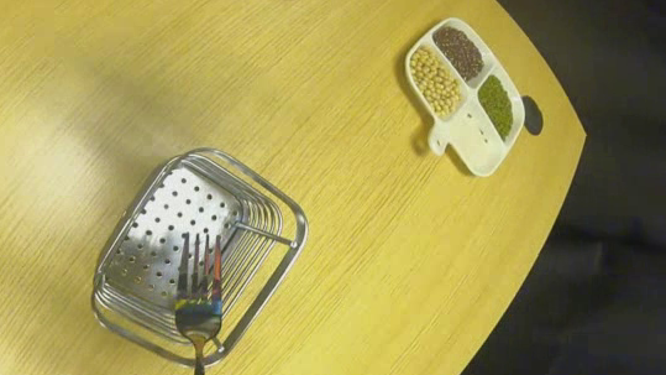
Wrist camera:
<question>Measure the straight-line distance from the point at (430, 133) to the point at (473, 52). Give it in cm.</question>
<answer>15.0 centimeters.</answer>
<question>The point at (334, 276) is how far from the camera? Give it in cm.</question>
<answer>32.9 centimeters.</answer>
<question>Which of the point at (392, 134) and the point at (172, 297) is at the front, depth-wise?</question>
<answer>The point at (172, 297).</answer>
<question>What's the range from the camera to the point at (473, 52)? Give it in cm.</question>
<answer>41.3 centimeters.</answer>
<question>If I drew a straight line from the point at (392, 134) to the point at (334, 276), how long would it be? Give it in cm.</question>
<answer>15.3 centimeters.</answer>
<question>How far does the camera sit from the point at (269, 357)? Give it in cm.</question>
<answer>29.8 centimeters.</answer>
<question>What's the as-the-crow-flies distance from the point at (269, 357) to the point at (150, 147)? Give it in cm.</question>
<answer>20.9 centimeters.</answer>
